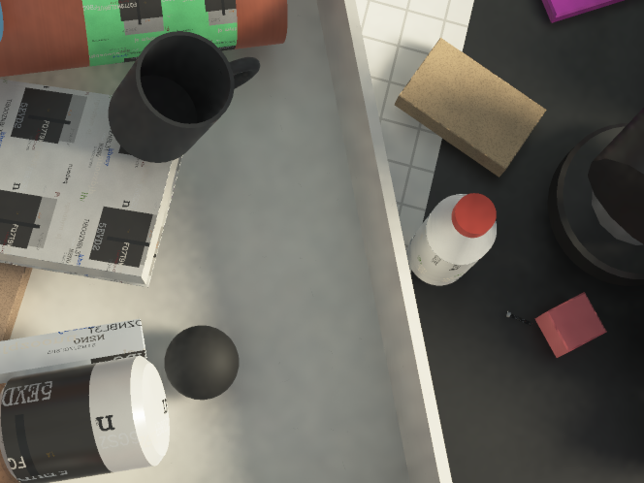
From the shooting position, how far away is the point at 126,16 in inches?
38.87

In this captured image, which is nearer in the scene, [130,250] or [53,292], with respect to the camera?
[130,250]

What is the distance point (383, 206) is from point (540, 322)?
189 millimetres

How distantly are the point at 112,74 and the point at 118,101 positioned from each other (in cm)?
14.2

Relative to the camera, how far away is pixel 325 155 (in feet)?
3.532

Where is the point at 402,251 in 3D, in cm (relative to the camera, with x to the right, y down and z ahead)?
(5.8, 0.7, 94.4)

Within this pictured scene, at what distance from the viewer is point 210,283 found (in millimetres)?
1043

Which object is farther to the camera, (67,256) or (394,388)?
(394,388)

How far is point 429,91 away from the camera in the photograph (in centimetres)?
107.5

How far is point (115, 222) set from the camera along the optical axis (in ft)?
3.166

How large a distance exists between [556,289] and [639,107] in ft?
0.586

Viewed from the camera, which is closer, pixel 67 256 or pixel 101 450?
pixel 101 450

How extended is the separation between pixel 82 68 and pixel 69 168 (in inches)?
4.84

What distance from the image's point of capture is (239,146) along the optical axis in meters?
1.070

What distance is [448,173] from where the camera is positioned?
42.84 inches

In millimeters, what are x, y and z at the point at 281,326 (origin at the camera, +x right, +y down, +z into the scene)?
(-32, 67, 1041)

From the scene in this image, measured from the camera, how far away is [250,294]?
1.044 meters
